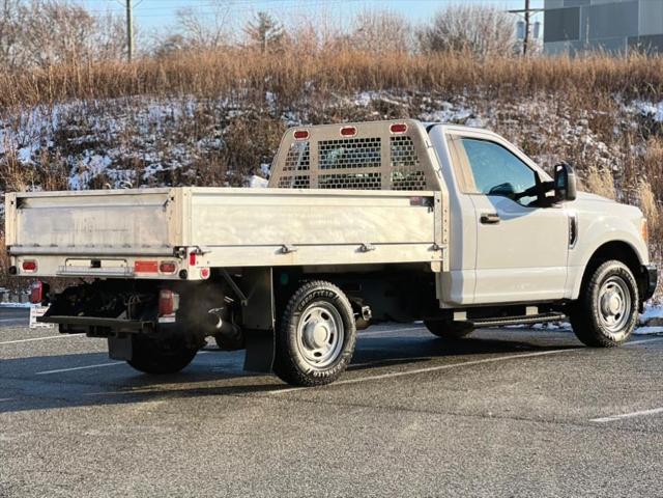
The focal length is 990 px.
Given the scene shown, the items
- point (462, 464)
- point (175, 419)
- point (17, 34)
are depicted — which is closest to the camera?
point (462, 464)

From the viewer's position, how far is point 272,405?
7.70 meters

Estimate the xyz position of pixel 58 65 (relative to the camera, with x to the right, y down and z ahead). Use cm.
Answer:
(-823, -551, 2991)

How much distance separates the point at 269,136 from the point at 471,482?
22.1m

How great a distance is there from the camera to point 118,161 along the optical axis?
2667 centimetres

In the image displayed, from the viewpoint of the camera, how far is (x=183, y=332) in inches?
309

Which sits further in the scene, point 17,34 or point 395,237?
point 17,34

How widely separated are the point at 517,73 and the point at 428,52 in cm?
363

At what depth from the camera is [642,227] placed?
36.2 feet

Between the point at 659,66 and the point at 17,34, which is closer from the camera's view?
the point at 659,66

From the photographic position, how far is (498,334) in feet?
41.1

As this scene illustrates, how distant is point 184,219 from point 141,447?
170 centimetres

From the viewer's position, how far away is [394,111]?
2780 centimetres

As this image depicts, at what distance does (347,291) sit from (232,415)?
206 cm

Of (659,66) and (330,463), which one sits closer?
(330,463)

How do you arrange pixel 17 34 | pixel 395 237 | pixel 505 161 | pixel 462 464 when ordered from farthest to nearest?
1. pixel 17 34
2. pixel 505 161
3. pixel 395 237
4. pixel 462 464

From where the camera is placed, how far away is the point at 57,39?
34469mm

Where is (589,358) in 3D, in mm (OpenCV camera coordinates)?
(2562, 1083, 9828)

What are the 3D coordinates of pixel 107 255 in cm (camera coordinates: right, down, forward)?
(-175, 5, 774)

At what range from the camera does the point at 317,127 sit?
33.0 feet

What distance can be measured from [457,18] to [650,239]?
36.4m

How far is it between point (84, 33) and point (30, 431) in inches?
1204

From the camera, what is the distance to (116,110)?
28609 millimetres
